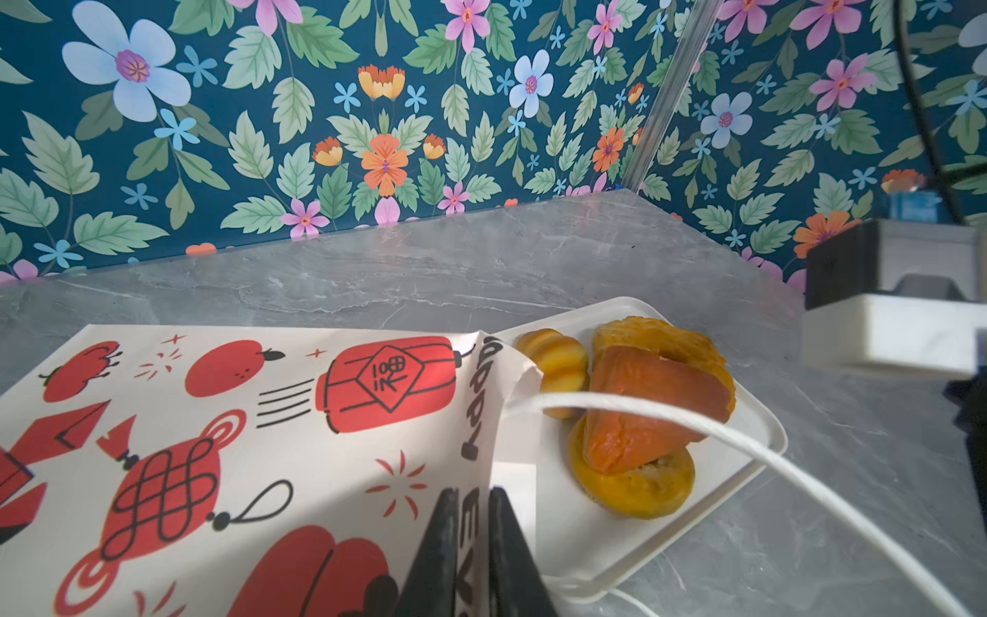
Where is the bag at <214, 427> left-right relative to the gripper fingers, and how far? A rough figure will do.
10 centimetres left
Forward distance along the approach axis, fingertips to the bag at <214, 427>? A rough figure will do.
4 centimetres
